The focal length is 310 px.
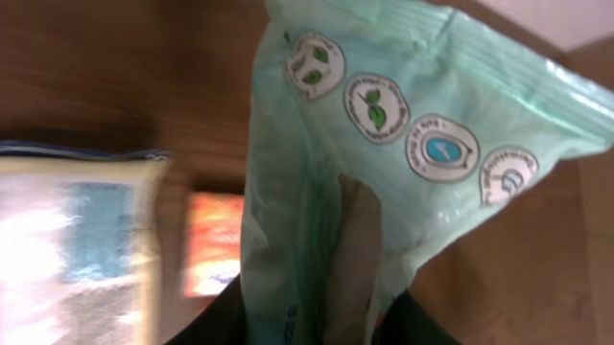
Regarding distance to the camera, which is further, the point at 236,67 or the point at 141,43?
the point at 236,67

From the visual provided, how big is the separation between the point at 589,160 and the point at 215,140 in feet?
2.635

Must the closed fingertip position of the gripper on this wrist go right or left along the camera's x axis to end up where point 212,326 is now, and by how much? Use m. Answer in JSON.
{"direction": "left", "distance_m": 0.018}

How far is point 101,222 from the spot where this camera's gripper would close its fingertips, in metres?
0.144

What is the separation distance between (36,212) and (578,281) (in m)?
0.852

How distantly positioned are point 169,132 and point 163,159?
2.1 centimetres

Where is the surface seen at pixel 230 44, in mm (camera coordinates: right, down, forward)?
(-68, -112, 270)

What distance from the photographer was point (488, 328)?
44.2 centimetres

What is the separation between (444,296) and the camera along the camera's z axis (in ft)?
1.299

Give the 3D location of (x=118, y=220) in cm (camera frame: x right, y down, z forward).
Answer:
(-11.2, 2.8, 18.1)

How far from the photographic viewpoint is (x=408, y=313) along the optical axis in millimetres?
65

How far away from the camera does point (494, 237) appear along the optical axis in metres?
0.469

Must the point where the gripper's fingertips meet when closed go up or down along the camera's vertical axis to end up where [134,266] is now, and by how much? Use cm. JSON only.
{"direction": "down", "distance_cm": 2.4}

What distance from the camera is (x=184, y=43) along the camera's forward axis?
250 mm

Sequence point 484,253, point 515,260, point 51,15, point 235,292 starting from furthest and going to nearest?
point 515,260, point 484,253, point 51,15, point 235,292

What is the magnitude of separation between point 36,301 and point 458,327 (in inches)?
17.23

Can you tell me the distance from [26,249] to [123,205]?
0.167 ft

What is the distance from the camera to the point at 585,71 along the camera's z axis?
26.85 inches

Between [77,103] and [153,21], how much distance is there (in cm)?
8.5

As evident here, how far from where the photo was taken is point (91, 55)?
0.215 m

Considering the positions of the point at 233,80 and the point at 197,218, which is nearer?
the point at 197,218

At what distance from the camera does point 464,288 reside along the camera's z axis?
41.9 centimetres

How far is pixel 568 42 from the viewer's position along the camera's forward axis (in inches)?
26.38

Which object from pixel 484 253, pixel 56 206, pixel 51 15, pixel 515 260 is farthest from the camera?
pixel 515 260

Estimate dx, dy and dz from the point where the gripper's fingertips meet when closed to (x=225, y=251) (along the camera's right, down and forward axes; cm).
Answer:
(-6.0, 2.3, 13.0)

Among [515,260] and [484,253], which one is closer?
[484,253]

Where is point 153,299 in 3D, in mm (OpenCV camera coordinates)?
(-113, 92, 224)
